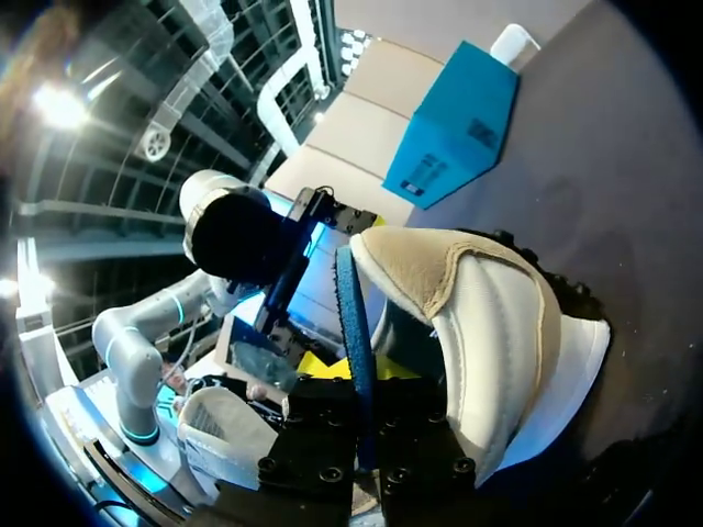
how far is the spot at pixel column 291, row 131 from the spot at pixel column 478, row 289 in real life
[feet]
19.0
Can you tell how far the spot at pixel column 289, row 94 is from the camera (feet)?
13.6
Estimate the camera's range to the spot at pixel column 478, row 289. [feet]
0.2
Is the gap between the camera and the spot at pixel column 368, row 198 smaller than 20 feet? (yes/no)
Yes
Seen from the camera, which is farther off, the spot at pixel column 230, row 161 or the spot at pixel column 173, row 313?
spot at pixel column 230, row 161
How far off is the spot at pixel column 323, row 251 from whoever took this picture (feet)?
6.1
